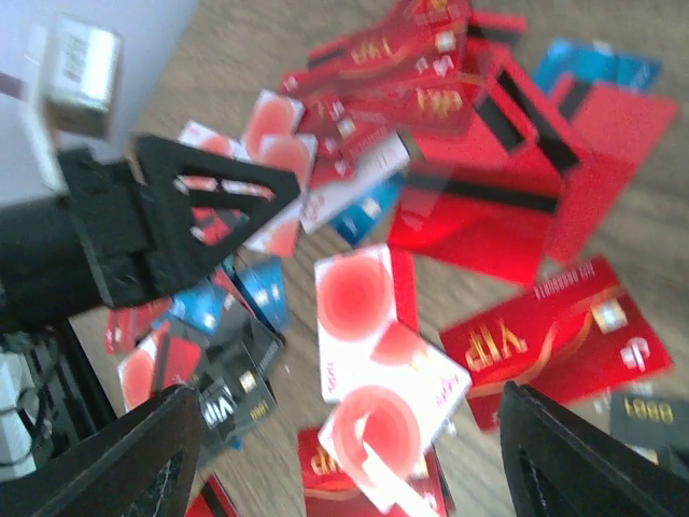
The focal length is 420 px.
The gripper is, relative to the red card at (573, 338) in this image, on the left.
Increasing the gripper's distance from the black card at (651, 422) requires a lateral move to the left.
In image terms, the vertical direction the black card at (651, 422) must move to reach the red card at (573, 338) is up.
